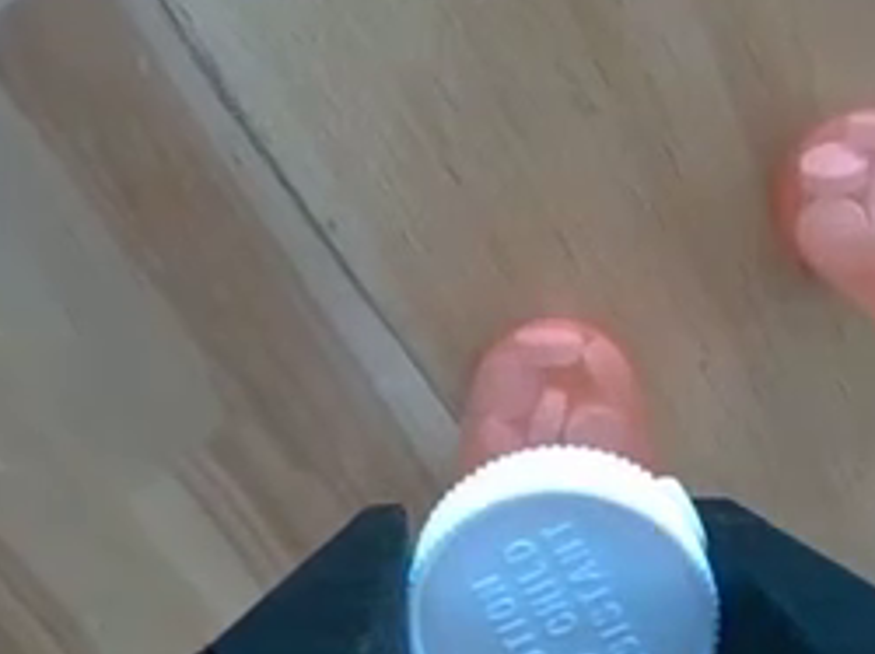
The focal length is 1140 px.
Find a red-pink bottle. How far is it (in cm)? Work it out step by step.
Position in the image: (544, 379)
Endpoints: (469, 394), (641, 390)
Size in pixels = √((641 - 469)² + (394 - 390)²) = 172 px
Actual size ≈ 2.3 cm
Distance = focal length × actual size / size in pixels = 1140 × 2.3 / 172 = 15.2 cm
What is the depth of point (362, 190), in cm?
14.4
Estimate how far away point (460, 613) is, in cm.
9.3
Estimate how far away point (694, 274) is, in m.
0.149
